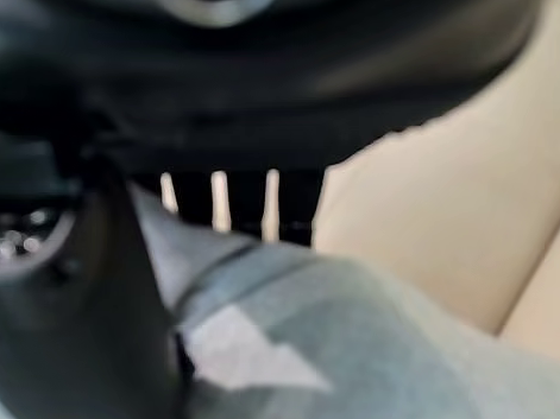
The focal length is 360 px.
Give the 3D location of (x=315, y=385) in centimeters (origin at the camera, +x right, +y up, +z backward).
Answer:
(0.9, -4.6, -9.2)

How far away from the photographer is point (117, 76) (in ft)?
0.158

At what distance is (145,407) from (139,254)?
0.035 metres

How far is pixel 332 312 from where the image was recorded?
0.103 m

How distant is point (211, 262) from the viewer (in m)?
0.110

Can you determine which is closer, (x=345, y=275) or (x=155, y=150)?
(x=155, y=150)

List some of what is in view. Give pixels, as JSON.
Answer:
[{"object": "grey cushion", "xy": [395, 397]}]

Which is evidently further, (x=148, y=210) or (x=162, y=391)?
(x=148, y=210)

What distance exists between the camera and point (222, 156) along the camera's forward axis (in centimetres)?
7.0

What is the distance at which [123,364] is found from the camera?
64 mm

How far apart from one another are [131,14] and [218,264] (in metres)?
0.077

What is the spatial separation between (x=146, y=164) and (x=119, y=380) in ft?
0.141

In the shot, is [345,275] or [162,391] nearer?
[162,391]

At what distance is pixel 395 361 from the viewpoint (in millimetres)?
96

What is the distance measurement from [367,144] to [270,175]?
47 mm

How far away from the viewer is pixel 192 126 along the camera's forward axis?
0.059 metres

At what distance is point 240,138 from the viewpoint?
64 mm

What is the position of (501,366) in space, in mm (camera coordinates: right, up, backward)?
(58, -42, -98)
